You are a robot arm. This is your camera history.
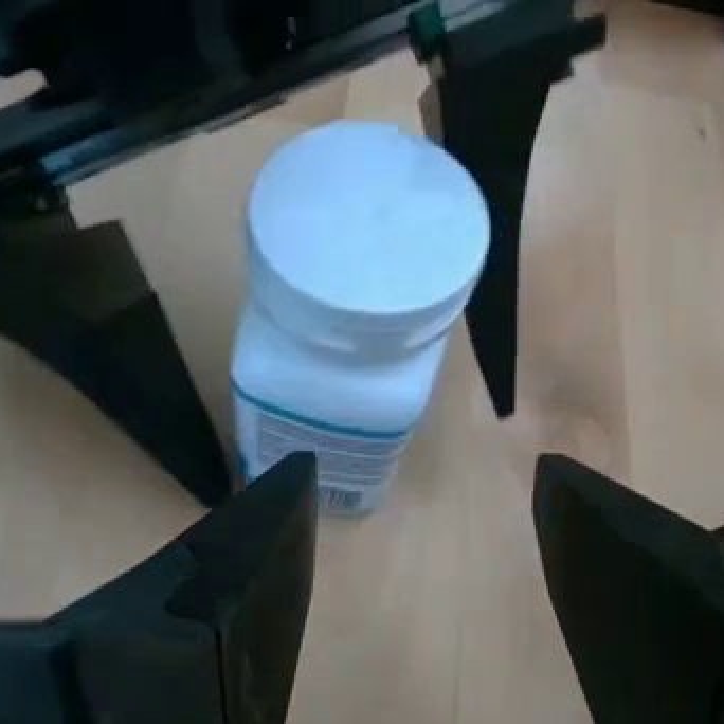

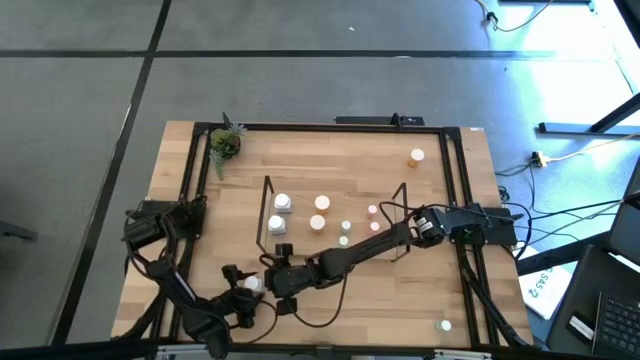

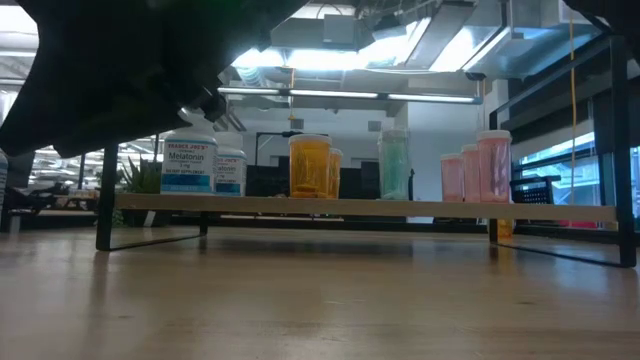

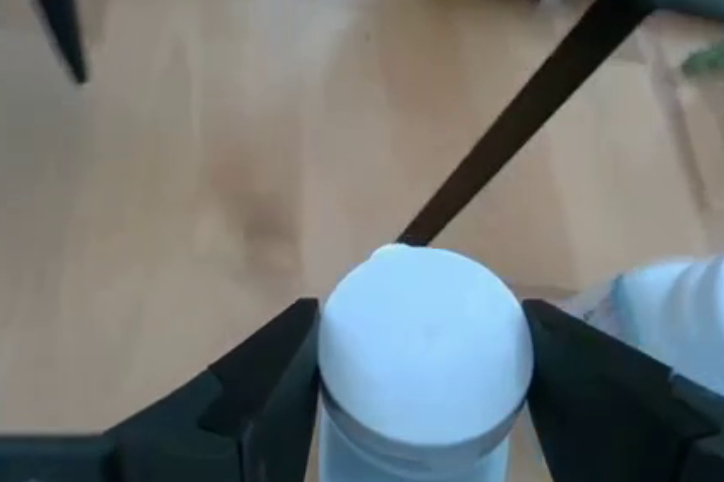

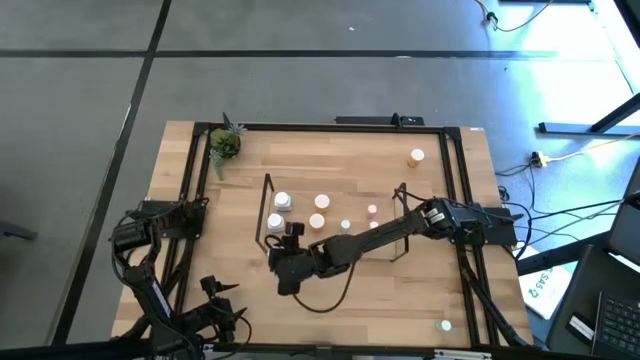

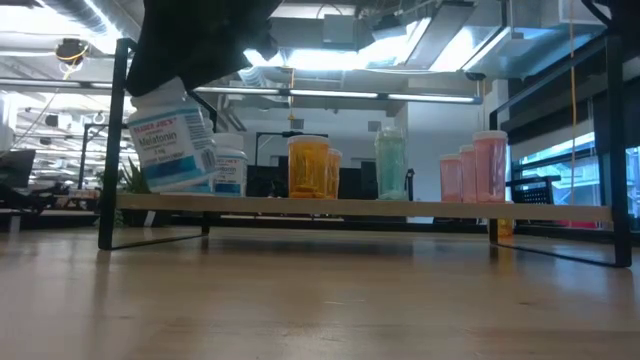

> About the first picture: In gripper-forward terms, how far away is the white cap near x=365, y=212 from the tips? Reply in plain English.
It's 0.8 inches.
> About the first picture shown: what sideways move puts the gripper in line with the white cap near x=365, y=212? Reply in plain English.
Best guess: 0.4 inches left.
